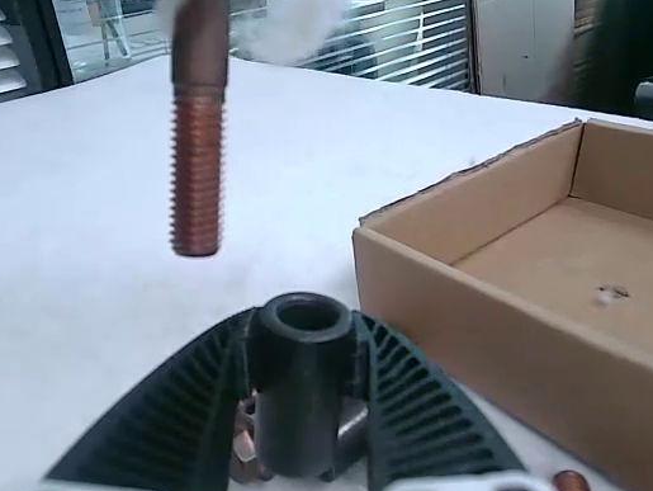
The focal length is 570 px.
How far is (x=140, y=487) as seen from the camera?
8.0 centimetres

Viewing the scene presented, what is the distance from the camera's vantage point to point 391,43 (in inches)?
41.42

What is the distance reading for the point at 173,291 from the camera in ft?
0.842

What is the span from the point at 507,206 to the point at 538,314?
11.9cm

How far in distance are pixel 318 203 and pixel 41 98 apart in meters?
0.369

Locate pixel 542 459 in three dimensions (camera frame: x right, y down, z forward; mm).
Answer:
(64, 63, 171)

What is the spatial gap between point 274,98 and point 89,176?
0.656 ft

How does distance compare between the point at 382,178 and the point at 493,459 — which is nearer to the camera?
the point at 493,459

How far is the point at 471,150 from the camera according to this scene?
39.0cm

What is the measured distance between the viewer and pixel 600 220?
0.283 meters

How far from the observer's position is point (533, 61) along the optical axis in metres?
1.243

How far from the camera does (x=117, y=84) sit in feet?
1.917

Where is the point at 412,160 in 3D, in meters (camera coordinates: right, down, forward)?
(0.057, -0.057, 0.381)

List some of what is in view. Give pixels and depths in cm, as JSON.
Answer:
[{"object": "short black tubular sleeve", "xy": [302, 381], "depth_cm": 11.4}]

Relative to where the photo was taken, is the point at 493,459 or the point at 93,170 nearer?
the point at 493,459

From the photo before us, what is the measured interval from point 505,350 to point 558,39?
4.210ft

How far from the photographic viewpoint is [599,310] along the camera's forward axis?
230mm

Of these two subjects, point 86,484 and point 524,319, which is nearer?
point 86,484
